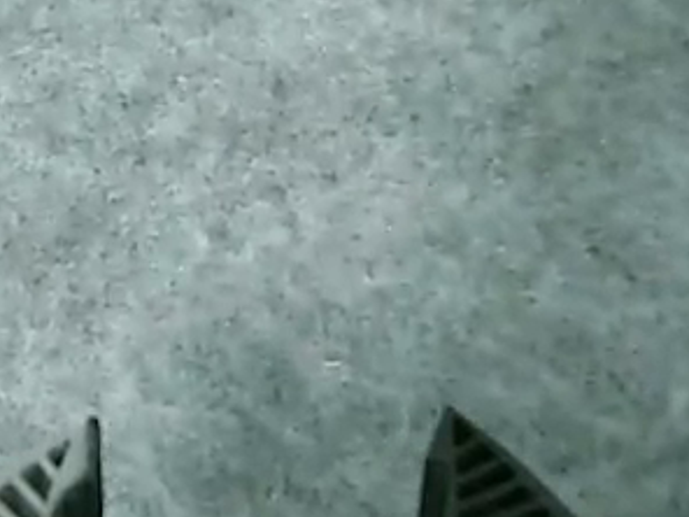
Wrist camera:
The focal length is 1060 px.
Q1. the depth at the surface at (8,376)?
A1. roughly 160 millimetres

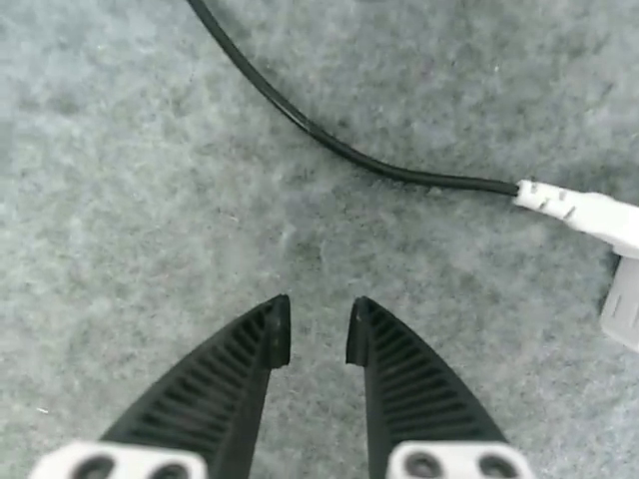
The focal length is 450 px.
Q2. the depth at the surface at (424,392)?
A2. roughly 93 millimetres

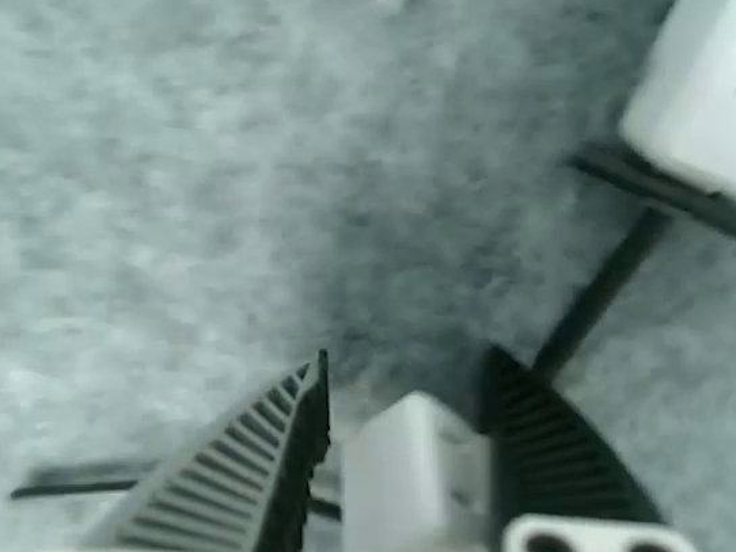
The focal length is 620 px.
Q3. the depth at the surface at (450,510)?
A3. roughly 109 millimetres

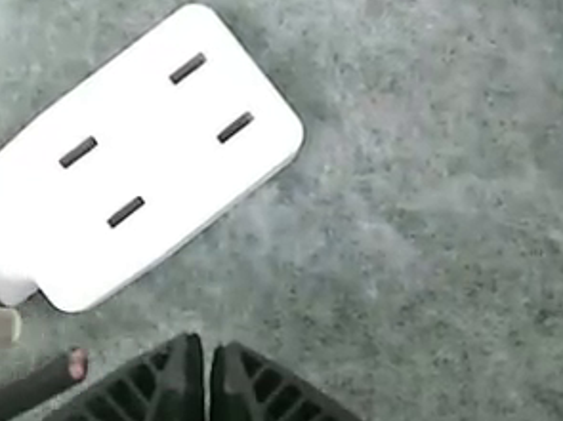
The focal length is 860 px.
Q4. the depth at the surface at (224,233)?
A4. roughly 158 millimetres

